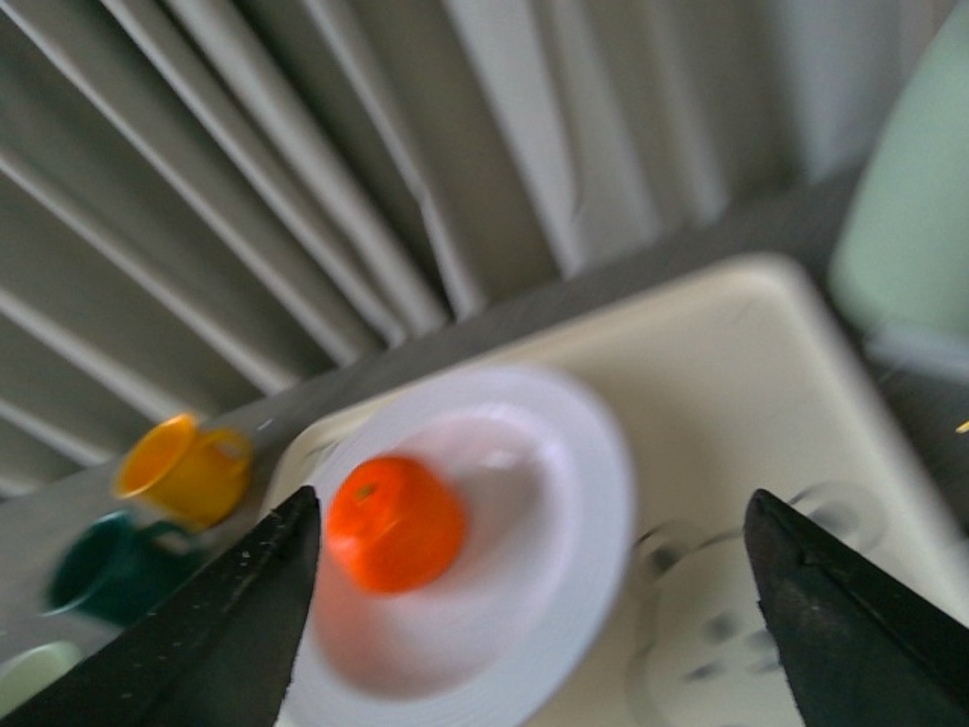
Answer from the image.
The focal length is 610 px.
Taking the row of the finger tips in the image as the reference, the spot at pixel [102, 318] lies above it.
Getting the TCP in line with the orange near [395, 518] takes 5.2 centimeters left and 14.1 centimeters down.
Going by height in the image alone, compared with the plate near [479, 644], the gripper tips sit higher.
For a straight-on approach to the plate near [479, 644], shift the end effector 1.1 centimeters left and 19.2 centimeters down.
